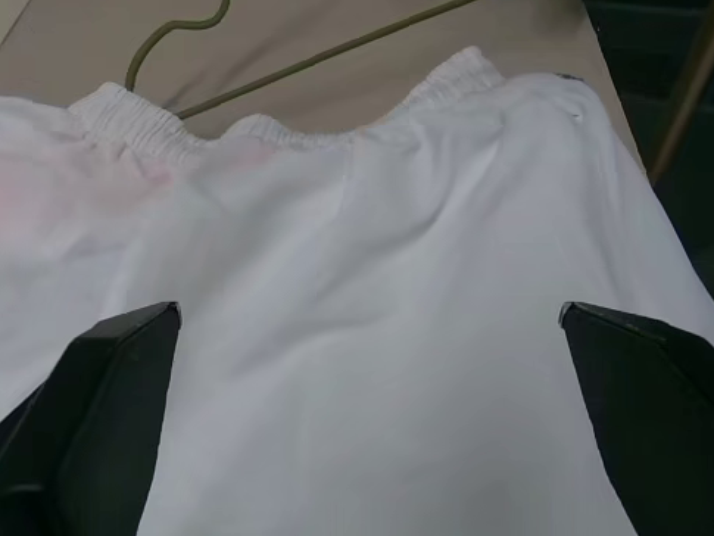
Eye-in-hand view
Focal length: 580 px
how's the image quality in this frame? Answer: It's a bit soft and dim, with little fine detail in the fabric.
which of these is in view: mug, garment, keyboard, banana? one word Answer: Garment
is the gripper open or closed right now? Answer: It's open, with a wide gap between the two dark jaws.
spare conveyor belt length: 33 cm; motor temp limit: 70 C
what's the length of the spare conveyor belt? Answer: The spare conveyor belt is 33 cm long.
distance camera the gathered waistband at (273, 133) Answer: About 26.5 cm.
